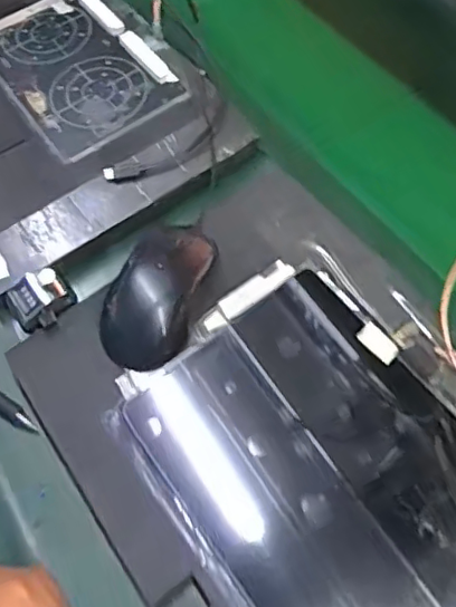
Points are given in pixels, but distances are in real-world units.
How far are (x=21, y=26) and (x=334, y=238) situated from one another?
0.382 meters

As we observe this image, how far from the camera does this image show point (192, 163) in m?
0.530

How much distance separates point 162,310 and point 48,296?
82mm

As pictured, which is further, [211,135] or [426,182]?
[426,182]

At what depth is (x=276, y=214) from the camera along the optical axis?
1.676 feet

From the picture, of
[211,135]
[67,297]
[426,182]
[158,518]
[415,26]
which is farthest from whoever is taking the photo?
[415,26]

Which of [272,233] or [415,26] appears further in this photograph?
[415,26]

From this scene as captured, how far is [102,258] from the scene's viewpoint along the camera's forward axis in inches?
20.75

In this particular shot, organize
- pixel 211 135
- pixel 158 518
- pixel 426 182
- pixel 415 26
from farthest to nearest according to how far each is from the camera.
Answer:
pixel 415 26 > pixel 426 182 > pixel 211 135 > pixel 158 518

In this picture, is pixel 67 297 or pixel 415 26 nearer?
pixel 67 297

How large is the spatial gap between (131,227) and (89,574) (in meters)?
0.241

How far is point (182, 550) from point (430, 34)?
0.726 m

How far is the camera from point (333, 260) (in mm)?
502

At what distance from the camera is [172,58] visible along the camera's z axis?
58.0 cm

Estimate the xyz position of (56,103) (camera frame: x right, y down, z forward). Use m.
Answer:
(-0.158, -0.184, 0.550)

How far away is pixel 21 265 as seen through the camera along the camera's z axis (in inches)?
19.51

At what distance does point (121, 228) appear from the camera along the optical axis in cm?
51.1

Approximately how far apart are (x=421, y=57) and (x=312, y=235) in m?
0.511

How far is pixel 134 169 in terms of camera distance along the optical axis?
0.524 m

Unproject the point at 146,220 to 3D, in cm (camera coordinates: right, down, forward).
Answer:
(-6.7, -7.1, 51.7)

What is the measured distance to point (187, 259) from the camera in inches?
18.36

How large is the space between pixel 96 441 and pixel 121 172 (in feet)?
0.695

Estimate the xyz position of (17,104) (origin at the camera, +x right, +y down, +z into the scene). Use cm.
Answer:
(-19.7, -18.6, 55.7)
